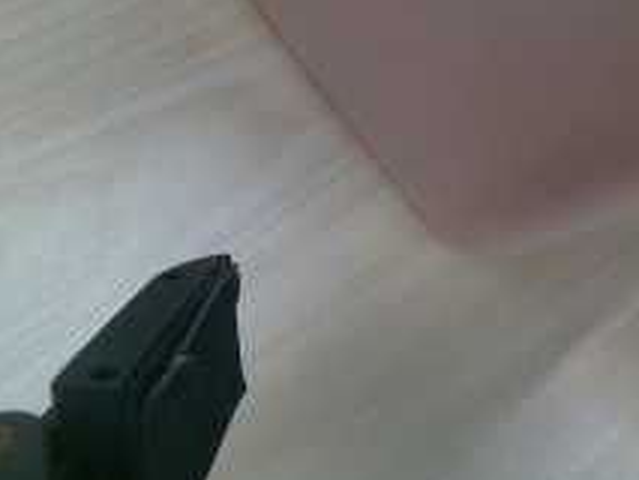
1. how far between the surface at (x=7, y=145) and the surface at (x=430, y=139)
My estimate is 109 mm.
2. how far between the surface at (x=88, y=163) and the surface at (x=145, y=361)
My estimate is 118 mm.
3. how far between the surface at (x=328, y=343) and the surface at (x=22, y=439)
My estimate is 117 mm.
4. Estimate the camera's range to the surface at (x=145, y=361).
73 mm or so.
